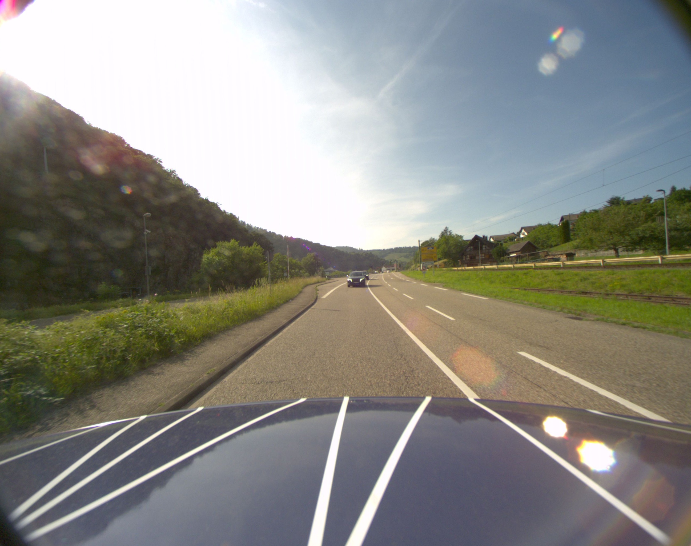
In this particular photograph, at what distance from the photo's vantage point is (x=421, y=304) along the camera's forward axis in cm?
1168

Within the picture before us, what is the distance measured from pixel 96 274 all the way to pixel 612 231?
338ft

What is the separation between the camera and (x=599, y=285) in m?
12.8

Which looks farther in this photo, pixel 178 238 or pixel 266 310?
pixel 178 238

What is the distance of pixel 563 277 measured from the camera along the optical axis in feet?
51.7

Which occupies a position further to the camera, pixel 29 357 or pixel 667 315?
pixel 667 315

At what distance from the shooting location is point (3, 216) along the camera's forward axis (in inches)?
2149

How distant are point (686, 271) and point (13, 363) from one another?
68.3 ft

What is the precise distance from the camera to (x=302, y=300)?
566 inches

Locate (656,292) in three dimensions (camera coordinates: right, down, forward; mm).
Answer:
(13171, 719, 10311)

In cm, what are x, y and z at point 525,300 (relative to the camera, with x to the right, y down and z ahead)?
(789, 110, 1074)

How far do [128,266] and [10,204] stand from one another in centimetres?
2425

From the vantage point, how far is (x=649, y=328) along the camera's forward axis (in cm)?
582

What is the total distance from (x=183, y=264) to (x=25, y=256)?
30205mm

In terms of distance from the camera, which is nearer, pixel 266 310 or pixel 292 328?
pixel 292 328

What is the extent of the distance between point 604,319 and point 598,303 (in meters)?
3.46

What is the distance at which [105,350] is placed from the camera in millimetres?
3725

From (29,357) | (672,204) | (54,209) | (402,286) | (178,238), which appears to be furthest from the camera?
(178,238)

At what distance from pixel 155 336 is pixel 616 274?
67.4ft

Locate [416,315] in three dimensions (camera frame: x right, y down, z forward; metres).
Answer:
(2.57, 1.48, 9.04)

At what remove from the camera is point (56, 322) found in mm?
13855

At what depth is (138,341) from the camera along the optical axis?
4.42m

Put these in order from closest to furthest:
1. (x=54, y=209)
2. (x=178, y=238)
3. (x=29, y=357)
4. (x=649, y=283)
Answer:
1. (x=29, y=357)
2. (x=649, y=283)
3. (x=54, y=209)
4. (x=178, y=238)
